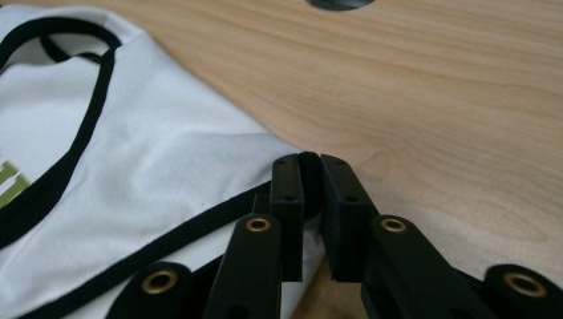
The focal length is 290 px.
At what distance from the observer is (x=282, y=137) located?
12.9cm

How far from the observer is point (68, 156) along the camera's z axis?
12.8 cm

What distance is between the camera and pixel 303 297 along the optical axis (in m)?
0.095

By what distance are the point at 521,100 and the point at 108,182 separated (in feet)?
0.551

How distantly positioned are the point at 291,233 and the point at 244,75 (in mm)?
103

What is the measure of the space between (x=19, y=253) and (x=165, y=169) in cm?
5.6

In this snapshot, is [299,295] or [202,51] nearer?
[299,295]

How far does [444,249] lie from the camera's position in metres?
0.097

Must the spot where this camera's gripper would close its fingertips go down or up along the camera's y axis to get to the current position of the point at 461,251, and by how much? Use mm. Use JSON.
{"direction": "down", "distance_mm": 25}

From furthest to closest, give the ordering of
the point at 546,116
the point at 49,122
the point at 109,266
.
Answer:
the point at 49,122 → the point at 546,116 → the point at 109,266

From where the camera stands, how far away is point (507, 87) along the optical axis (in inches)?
4.84

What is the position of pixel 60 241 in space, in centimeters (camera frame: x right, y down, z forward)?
(-7.5, 2.8, 9.7)

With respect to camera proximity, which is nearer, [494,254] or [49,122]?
[494,254]

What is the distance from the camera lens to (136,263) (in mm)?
90

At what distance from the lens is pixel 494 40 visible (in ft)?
0.446

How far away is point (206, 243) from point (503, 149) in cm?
11.5

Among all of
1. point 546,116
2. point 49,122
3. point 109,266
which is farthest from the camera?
point 49,122

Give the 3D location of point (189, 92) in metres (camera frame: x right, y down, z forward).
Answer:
(-0.045, -0.033, 0.142)

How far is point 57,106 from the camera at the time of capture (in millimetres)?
155

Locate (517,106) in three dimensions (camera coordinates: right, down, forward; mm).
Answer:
(97, -21, 118)

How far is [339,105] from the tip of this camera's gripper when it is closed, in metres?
0.041

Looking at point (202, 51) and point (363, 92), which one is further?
point (202, 51)

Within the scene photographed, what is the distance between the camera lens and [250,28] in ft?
0.553

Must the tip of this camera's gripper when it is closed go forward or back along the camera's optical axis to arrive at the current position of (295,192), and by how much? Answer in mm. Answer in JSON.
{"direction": "back", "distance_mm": 37}

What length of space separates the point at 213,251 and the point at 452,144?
0.099 meters

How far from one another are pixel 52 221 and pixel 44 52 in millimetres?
141

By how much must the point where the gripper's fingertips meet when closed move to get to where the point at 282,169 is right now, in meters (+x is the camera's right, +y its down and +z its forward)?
(-0.008, -0.003, -0.025)
